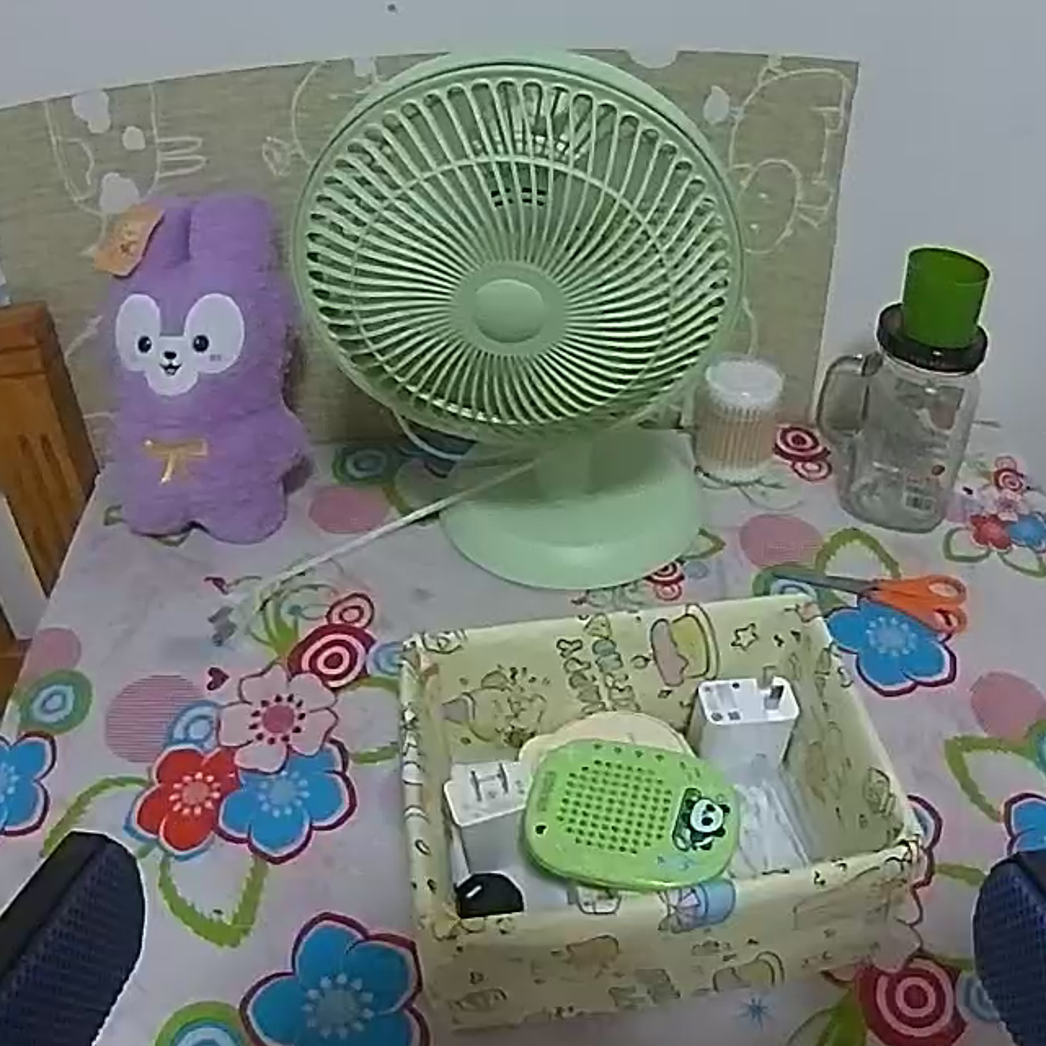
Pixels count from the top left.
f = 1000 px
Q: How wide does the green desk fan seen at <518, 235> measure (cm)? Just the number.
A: 21.0
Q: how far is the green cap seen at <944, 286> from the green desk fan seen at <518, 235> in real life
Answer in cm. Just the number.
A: 27.9
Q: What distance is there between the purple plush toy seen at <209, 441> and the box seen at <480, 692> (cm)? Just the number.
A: 26.8
